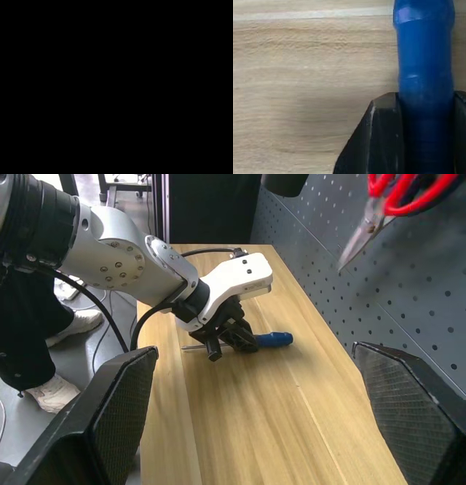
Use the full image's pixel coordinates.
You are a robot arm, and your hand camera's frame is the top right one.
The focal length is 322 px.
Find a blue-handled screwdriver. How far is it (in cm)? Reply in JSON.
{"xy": [424, 83], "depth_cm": 9.1}
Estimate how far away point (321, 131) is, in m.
0.109
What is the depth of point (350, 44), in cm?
12.0
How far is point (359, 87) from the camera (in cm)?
11.4
